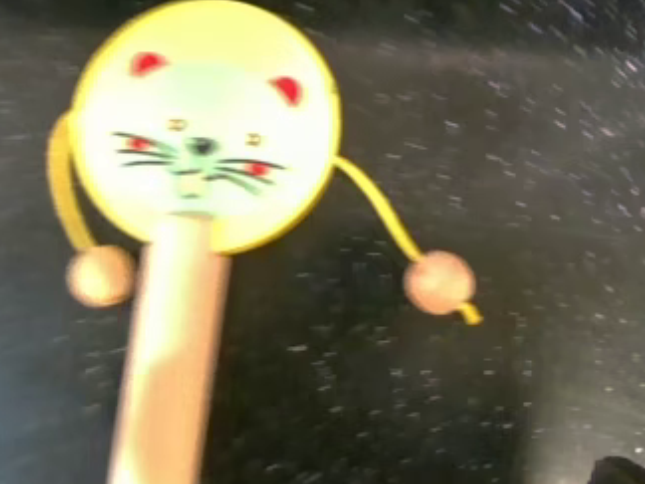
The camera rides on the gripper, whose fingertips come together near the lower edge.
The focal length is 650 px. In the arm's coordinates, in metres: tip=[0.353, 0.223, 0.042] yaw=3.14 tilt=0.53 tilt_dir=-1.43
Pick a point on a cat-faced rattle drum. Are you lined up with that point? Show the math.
Cat-faced rattle drum: pixel (182, 285)
Spot straight below the gripper: (289, 420)
Error right in the picture ≈ -0.019 m
Error up in the picture ≈ 0.026 m
Picture right, in the arm's axes = (cos(yaw), sin(yaw)) = (cos(3.14), sin(3.14)) = (-1.000, 0.002)
Picture up, in the arm's axes = (-sin(yaw), cos(yaw)) = (-0.002, -1.000)
Move = error right · picture right + error up · picture up = -0.019 · (-1.000, 0.002) + 0.026 · (-0.002, -1.000) = (0.019, -0.026) m
Goal = tip + move = (0.353, 0.223) + (0.019, -0.026) = (0.372, 0.197) m
Length of the move = √(0.019² + (-0.026)²) = 0.032 m
Lined up (within 0.02 m)? 0.032 ≥ 0.02, so no
